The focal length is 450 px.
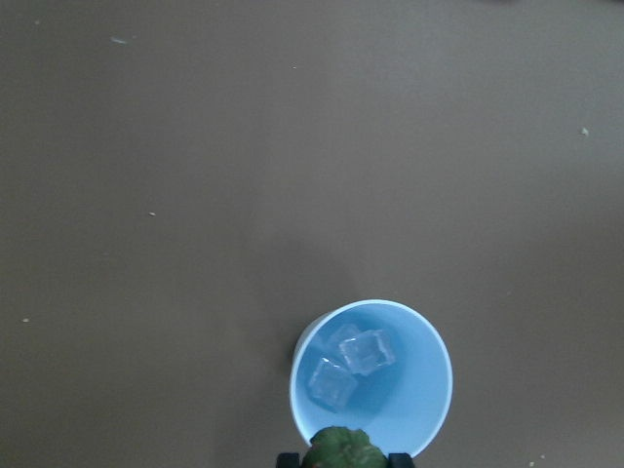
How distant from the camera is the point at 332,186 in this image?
0.996 feet

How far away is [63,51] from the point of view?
0.287 metres

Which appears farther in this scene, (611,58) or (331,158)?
(611,58)

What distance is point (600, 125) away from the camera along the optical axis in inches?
13.41

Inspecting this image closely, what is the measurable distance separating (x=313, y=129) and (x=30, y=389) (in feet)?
0.771

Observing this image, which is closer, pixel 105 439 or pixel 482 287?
pixel 105 439

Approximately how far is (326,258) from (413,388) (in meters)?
0.096

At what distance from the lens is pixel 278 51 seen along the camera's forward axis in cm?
30.8

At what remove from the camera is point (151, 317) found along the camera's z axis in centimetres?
27.7

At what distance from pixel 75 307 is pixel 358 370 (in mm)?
177

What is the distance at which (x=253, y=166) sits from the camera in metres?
0.297

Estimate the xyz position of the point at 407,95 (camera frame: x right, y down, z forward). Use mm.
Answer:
(67, -100, 319)

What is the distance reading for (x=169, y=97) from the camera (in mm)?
294

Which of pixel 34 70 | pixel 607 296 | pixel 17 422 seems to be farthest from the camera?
pixel 607 296

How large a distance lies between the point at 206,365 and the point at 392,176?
0.566 ft

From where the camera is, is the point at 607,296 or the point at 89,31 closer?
the point at 89,31

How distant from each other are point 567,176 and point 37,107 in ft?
1.193

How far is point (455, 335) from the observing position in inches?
12.02

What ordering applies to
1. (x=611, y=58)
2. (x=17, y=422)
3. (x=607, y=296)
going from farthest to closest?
(x=611, y=58) > (x=607, y=296) > (x=17, y=422)

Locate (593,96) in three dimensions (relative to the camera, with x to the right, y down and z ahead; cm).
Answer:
(21.3, -10.7, 34.3)

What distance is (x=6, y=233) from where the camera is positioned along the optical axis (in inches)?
10.66

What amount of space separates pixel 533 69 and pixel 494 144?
69 mm

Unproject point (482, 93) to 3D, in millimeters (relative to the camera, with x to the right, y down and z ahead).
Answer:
(123, -104, 329)
